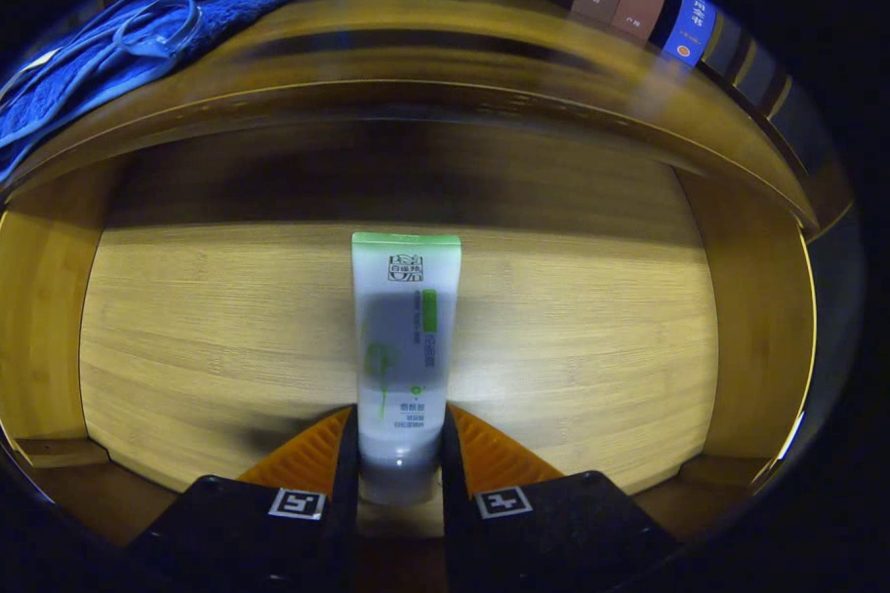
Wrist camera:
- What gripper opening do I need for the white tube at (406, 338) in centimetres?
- approximately 3 cm
